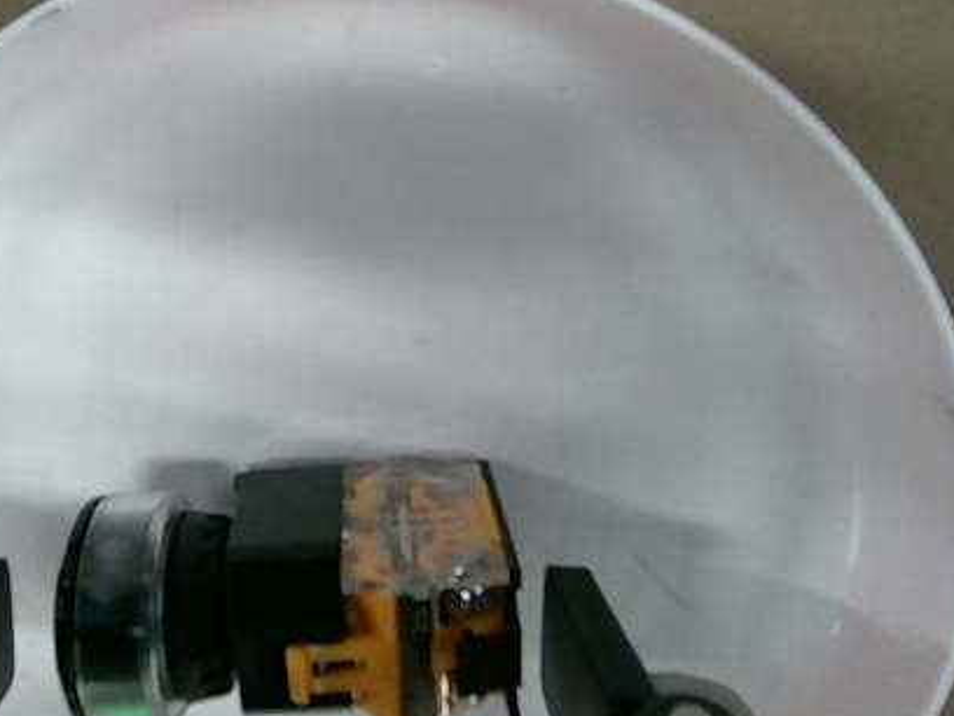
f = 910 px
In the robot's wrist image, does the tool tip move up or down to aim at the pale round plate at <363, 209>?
Camera frame says up.
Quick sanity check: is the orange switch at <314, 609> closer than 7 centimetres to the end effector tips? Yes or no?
Yes.
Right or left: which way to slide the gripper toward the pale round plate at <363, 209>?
Right.
